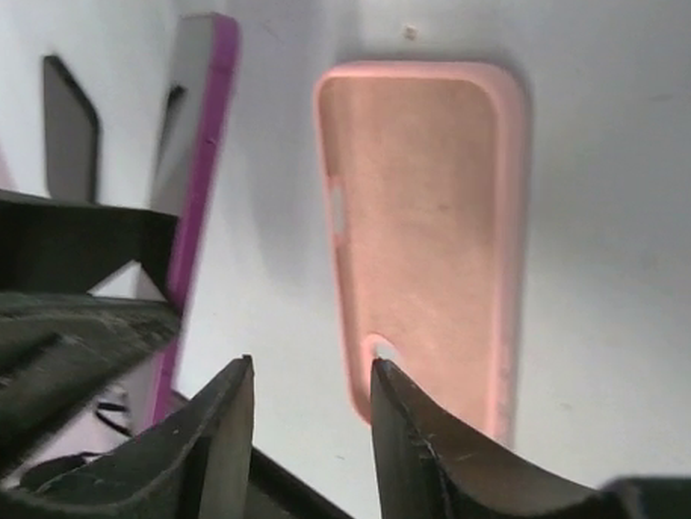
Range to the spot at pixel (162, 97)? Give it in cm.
approx. 31.0cm
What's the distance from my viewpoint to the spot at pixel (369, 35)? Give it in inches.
approx. 7.6in
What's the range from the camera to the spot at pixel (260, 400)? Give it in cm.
approx. 36.0cm
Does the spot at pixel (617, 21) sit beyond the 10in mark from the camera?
no
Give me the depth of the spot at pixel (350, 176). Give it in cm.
approx. 22.0cm
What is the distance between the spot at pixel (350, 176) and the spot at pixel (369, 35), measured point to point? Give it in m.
approx. 0.049m
